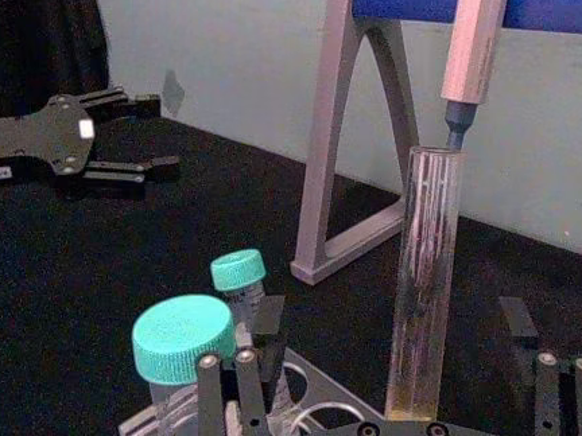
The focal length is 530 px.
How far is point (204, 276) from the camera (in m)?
0.43
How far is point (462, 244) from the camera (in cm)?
46.1
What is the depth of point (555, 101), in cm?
42.7
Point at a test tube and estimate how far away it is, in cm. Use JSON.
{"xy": [434, 166], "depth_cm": 16.3}
